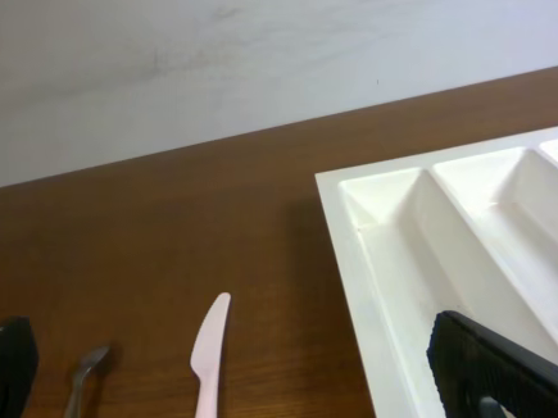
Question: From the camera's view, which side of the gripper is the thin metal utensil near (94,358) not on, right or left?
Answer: right

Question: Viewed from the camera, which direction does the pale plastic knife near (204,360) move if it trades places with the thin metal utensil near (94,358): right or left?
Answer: left

